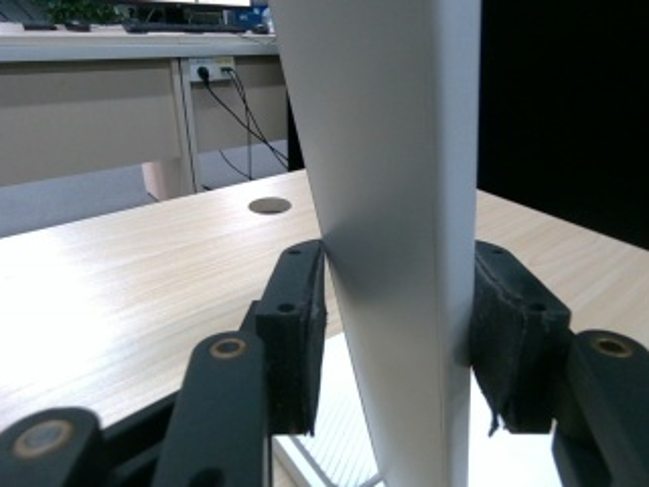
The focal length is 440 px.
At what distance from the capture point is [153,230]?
46.5 cm

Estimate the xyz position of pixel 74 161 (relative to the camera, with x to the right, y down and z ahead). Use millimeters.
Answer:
(-823, -271, 1507)

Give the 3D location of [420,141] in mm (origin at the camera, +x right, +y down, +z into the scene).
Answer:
(13, -14, 59)

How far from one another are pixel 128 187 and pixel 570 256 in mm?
2247

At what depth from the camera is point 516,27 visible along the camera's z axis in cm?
109.1

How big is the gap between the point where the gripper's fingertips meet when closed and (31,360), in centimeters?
28.6

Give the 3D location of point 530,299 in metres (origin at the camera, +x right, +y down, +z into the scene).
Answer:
(0.035, 0.010, 0.073)

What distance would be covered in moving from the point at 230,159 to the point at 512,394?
2.455 m

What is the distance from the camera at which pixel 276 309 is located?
0.249 ft

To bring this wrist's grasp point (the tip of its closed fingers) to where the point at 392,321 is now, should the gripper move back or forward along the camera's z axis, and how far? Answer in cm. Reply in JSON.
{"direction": "back", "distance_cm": 2.5}

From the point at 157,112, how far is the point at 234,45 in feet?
1.197

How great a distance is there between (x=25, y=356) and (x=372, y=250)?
307mm

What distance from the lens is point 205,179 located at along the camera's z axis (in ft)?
7.485

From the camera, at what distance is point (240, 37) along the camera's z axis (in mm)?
1683

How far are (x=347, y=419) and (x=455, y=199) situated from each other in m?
0.221

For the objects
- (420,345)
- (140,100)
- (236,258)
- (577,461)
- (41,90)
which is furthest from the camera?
(140,100)

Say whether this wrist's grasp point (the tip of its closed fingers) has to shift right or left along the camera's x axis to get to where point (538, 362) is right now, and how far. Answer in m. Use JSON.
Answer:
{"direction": "right", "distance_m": 0.018}

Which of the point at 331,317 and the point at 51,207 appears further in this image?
the point at 51,207

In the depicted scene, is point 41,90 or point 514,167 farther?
point 41,90

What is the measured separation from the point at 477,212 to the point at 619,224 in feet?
2.487

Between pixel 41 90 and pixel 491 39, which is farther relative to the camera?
pixel 41 90

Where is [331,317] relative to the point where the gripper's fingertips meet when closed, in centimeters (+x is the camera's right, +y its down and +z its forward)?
(-1.2, 5.0, 22.8)

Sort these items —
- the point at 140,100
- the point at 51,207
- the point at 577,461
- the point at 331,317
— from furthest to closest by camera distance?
the point at 51,207, the point at 140,100, the point at 331,317, the point at 577,461

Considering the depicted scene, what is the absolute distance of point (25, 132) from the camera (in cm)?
139.5

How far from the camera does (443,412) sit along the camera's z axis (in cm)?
8.4

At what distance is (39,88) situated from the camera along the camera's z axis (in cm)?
136.4

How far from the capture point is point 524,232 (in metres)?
0.474
